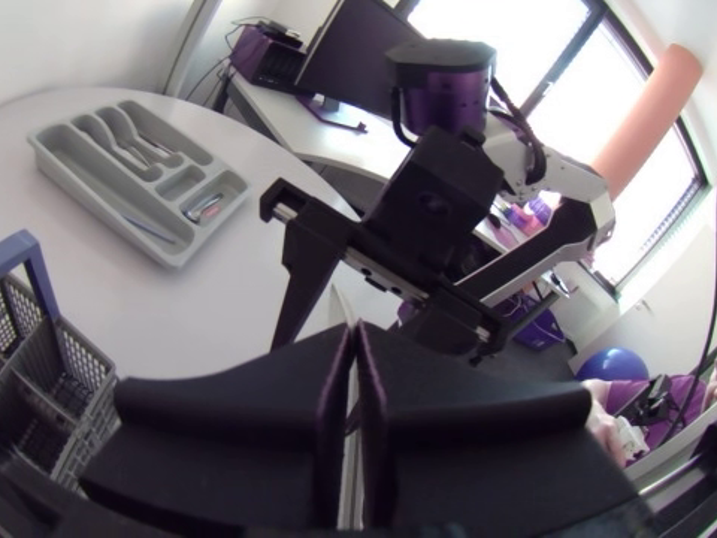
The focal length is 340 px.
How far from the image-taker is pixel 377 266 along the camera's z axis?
0.180m

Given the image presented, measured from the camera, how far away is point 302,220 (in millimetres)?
166

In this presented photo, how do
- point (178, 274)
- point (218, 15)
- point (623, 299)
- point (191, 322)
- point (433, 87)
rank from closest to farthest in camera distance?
1. point (433, 87)
2. point (191, 322)
3. point (178, 274)
4. point (218, 15)
5. point (623, 299)

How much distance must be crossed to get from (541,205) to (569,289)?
1233 millimetres

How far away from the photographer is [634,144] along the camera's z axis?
155.9cm

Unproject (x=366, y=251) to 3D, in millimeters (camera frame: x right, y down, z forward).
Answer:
(4, -9, 176)

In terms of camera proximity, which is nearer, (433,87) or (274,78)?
(433,87)

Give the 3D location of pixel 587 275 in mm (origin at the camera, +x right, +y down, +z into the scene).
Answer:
(2116, 101, 2619)

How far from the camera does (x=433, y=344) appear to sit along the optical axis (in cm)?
16.8

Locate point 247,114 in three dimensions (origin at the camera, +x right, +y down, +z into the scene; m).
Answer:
(-0.415, -0.570, 1.117)

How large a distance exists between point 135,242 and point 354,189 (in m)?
1.402

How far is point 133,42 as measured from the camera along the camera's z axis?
687 mm

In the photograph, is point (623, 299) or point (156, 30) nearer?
point (156, 30)

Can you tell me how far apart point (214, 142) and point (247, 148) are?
0.298 ft

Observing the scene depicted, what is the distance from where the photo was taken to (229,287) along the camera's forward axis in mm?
466

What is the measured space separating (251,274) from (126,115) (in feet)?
1.336

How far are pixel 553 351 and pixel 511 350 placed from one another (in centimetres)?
85.4

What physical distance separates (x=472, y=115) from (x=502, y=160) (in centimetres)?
5.0

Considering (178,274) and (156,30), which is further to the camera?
(156,30)

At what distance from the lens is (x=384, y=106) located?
1418 mm

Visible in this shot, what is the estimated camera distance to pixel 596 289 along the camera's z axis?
8.801ft

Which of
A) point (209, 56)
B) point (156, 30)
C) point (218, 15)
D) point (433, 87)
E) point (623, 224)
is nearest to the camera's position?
point (433, 87)

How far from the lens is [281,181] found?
0.183 metres
